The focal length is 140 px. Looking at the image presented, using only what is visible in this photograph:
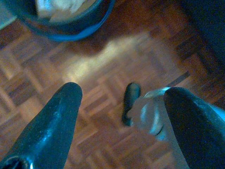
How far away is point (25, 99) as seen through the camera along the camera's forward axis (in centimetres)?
66.7

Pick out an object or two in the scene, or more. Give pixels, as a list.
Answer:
- dark bin (67, 24)

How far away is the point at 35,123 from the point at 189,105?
7.4 centimetres

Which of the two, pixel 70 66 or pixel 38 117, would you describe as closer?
pixel 38 117

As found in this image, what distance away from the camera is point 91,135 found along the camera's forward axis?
66.2 centimetres

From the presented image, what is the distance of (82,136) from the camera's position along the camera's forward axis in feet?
2.18

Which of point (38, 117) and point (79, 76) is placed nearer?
point (38, 117)

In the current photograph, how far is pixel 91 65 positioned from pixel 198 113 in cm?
60.4

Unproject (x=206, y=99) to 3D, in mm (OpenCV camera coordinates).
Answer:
(422, 62, 632)

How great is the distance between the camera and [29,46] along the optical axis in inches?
25.64

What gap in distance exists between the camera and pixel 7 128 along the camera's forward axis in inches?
26.70

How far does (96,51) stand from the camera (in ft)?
2.10

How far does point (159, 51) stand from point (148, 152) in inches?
17.66

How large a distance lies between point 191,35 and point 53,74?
64.0 centimetres

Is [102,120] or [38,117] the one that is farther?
[102,120]

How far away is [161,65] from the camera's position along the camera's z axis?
2.079 feet

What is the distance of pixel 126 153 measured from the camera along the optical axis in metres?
0.64

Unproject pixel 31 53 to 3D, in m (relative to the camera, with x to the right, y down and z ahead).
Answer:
(-0.376, -0.147, 0.654)
